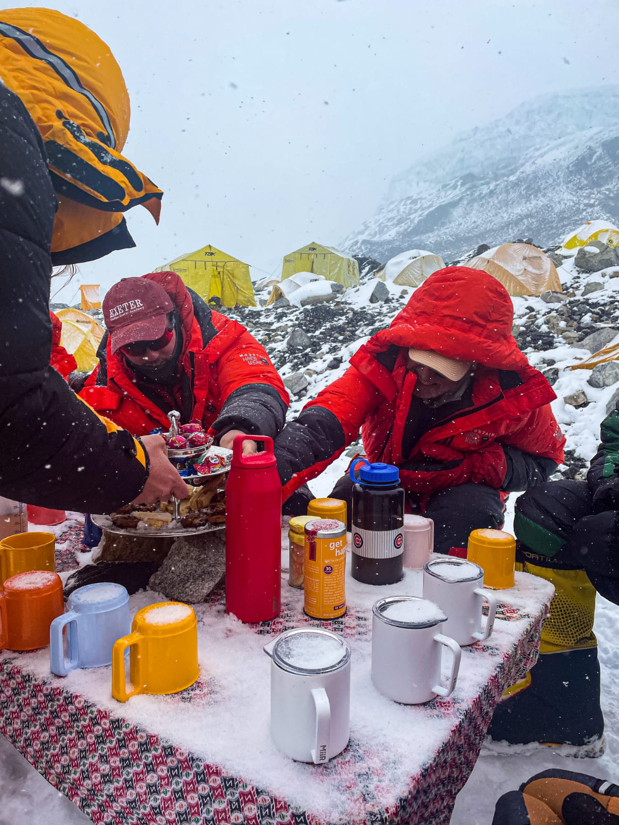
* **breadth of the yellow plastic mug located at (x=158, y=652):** 10.1 cm
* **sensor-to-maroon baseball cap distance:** 161.6 cm
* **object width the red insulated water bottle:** 8.2 cm
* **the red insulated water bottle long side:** 27.7 cm
